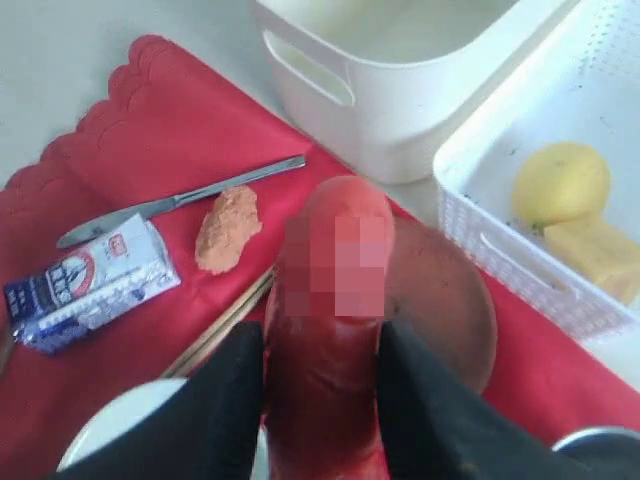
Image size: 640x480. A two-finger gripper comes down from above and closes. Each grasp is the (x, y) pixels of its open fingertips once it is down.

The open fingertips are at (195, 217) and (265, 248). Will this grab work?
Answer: Yes

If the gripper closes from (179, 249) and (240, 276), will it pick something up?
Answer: No

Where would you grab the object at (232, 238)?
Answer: [[199, 215], [262, 247]]

